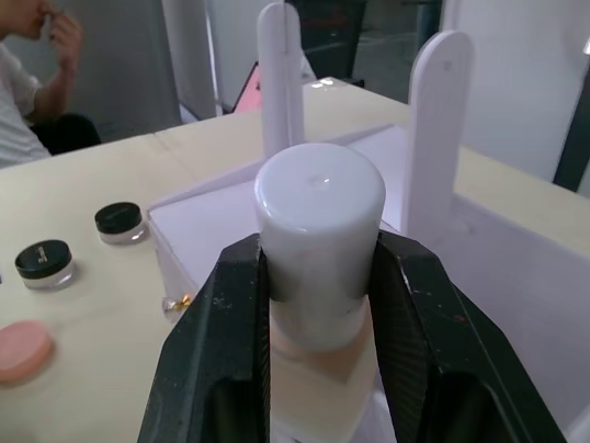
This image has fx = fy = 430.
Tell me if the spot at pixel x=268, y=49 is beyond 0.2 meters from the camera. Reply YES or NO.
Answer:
YES
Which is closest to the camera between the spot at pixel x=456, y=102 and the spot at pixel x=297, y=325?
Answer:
The spot at pixel x=297, y=325
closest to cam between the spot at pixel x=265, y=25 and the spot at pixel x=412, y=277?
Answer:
The spot at pixel x=412, y=277
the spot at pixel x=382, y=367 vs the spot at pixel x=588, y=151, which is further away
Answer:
The spot at pixel x=588, y=151
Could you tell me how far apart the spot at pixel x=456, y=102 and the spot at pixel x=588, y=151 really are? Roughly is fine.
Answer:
Approx. 0.56 meters
